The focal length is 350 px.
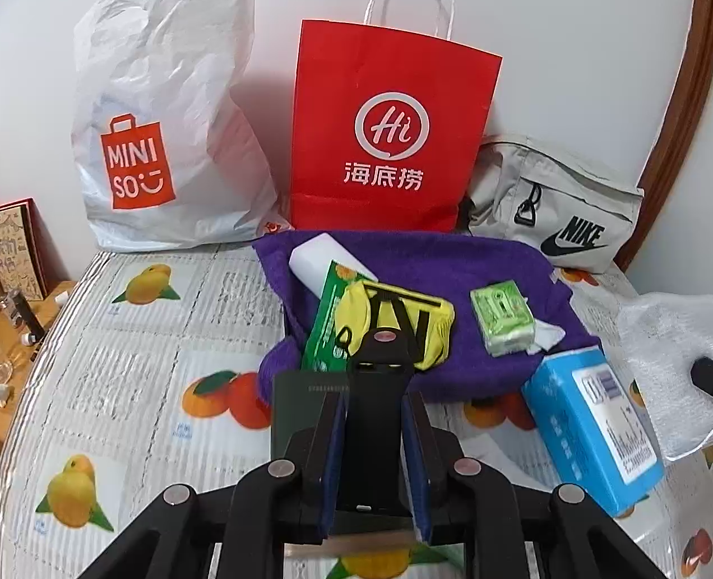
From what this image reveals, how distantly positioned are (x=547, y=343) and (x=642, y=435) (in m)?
0.144

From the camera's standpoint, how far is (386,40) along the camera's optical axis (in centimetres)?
29.9

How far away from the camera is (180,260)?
0.380 meters

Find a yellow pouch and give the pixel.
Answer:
(400, 324)

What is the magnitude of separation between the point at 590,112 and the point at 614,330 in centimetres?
39.5

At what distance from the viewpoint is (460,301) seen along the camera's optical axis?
0.386 metres

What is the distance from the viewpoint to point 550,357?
0.268m

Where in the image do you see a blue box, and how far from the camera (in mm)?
[589,425], 219 mm

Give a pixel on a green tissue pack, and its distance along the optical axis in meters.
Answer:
(501, 324), 0.324 meters

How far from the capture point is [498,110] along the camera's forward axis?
469 millimetres

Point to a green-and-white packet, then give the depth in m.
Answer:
(330, 313), 0.305 m

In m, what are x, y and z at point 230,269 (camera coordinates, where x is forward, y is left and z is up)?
(0.379, 0.145, 0.024)

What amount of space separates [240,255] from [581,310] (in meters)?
0.475

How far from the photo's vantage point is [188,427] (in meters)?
0.237

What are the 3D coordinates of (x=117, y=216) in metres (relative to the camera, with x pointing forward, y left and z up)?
(0.322, 0.275, 0.089)

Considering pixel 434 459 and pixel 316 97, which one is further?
pixel 316 97

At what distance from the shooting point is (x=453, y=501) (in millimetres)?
65

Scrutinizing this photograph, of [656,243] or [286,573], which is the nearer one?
[286,573]

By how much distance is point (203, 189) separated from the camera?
324mm

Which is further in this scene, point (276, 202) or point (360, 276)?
point (276, 202)

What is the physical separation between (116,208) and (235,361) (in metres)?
0.228
